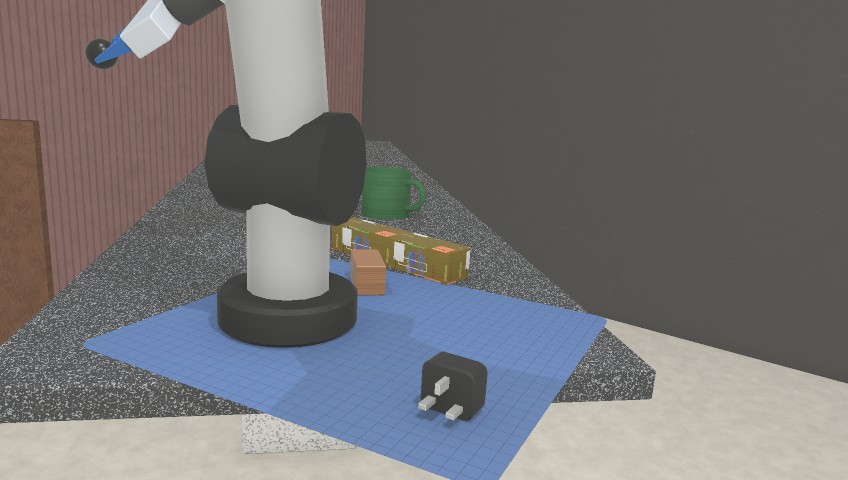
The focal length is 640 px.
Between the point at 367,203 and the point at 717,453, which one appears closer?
the point at 367,203

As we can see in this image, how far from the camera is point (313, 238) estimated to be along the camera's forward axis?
0.570 m

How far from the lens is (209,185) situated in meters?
0.557

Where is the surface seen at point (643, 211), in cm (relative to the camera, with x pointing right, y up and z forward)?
(107.3, 13.9, 314.3)

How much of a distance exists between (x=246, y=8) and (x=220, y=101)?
2934 mm

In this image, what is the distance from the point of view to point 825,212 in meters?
2.693

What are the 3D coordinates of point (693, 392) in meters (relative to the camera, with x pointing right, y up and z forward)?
(1.083, -0.613, 2.583)

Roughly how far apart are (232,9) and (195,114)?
2843 mm

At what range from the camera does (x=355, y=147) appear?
58.1 cm

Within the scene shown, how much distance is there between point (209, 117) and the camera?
3.203 meters

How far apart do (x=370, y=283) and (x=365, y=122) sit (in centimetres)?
350.2

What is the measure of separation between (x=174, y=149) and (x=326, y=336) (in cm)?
279.5

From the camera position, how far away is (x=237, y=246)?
2.824 feet

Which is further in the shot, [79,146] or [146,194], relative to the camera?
[146,194]

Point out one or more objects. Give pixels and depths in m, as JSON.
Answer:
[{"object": "block", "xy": [368, 272], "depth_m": 0.694}, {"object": "ball", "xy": [96, 51], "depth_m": 0.830}]

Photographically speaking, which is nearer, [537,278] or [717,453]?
[537,278]

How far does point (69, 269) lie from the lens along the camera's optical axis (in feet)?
9.137

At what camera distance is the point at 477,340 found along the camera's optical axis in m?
0.599
